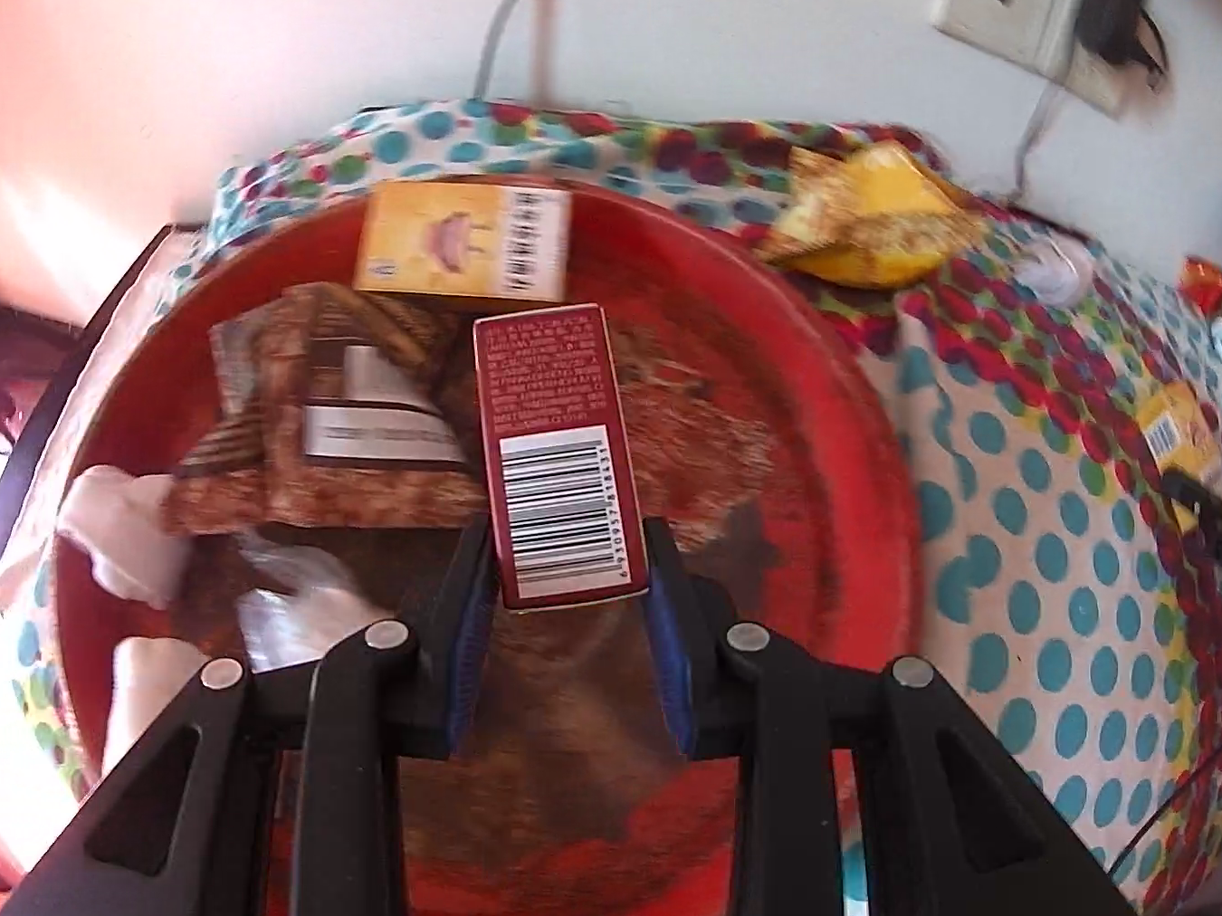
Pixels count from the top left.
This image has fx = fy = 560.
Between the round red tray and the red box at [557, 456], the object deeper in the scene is the round red tray.
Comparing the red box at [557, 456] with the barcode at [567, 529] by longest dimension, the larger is the red box.
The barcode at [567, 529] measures 21 millimetres across.
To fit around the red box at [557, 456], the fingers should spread 28 millimetres.
